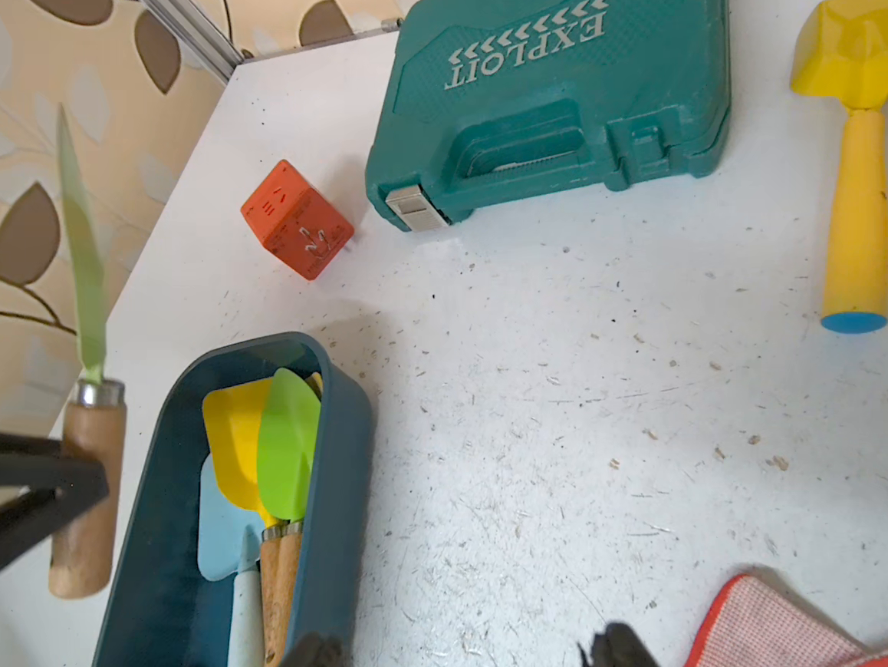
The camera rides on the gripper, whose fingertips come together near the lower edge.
Prompt: Determine how far the end effector tips are from the wooden handle at [853, 312]. Reply in plain English.
Response: About 23.8cm from the wooden handle at [853, 312].

